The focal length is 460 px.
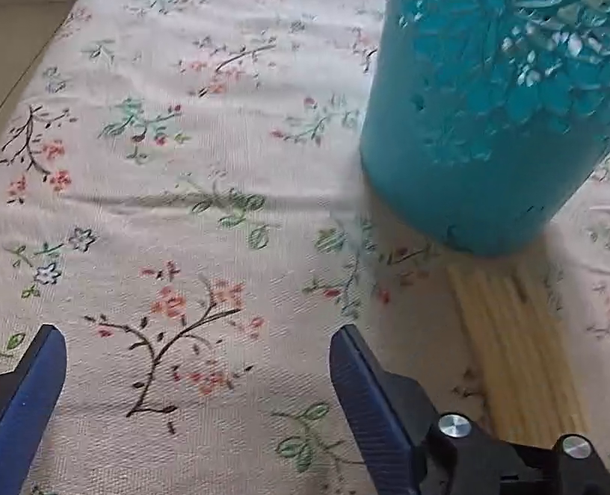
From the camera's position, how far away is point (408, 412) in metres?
0.09

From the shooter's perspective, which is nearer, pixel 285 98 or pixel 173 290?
pixel 173 290

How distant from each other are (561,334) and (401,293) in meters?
0.08

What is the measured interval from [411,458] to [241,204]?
0.12 metres

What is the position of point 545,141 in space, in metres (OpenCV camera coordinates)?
(0.080, -0.032, 0.133)

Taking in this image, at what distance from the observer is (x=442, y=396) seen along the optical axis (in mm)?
146

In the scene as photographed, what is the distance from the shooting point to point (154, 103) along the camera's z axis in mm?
197

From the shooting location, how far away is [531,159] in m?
0.14

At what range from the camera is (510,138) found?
0.14m

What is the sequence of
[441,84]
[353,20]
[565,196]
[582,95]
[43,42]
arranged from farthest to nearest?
1. [43,42]
2. [353,20]
3. [565,196]
4. [441,84]
5. [582,95]

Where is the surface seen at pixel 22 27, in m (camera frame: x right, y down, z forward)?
(-0.712, -0.582, 0.934)

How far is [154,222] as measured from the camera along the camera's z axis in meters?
0.16

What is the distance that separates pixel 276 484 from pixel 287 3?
287mm

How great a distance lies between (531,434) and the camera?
14.3 centimetres

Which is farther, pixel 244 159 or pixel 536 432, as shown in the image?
pixel 244 159

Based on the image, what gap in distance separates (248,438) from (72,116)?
15.6 centimetres

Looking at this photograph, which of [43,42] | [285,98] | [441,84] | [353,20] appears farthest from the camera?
[43,42]

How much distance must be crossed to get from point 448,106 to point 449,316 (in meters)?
0.07

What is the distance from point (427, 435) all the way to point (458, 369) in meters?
0.08

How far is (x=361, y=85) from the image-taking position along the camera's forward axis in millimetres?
242

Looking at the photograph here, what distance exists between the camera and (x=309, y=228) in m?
0.17

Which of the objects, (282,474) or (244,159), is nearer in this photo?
(282,474)

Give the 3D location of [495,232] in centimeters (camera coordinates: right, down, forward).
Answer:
(7.8, -0.5, 17.5)
